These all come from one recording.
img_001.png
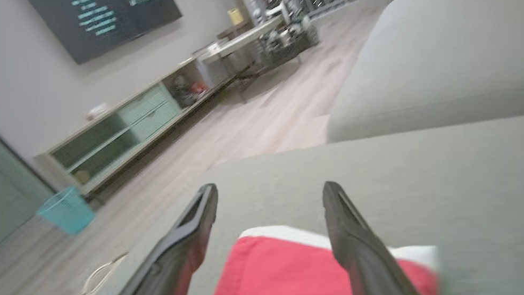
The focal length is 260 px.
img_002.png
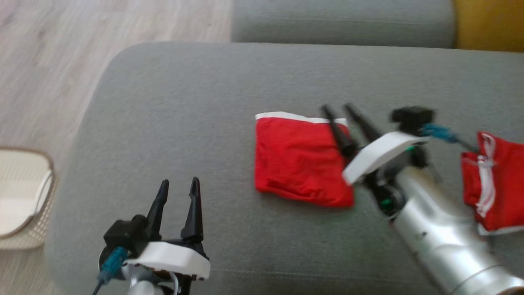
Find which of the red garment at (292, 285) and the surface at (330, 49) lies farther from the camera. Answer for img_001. The surface at (330, 49)
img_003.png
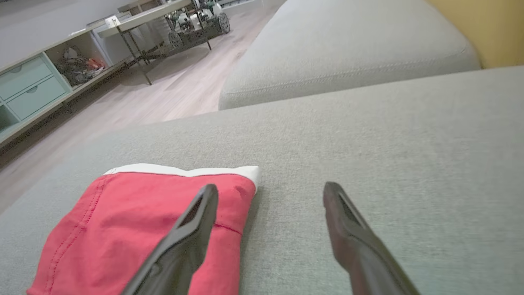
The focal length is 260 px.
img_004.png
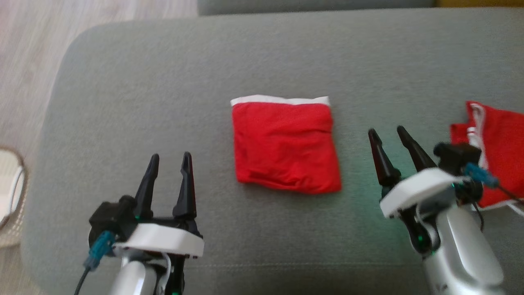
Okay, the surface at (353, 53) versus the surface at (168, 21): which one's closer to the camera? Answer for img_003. The surface at (353, 53)
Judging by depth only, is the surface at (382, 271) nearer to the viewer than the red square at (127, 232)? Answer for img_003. Yes
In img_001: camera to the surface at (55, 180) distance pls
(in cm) 188 cm
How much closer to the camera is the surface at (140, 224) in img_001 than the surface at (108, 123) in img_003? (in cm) 40 cm
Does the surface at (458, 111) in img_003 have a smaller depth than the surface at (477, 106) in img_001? Yes
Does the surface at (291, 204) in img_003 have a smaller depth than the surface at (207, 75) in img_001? Yes
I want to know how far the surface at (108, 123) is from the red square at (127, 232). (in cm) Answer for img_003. 182 cm
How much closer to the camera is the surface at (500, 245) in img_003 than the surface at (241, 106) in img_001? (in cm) 219 cm
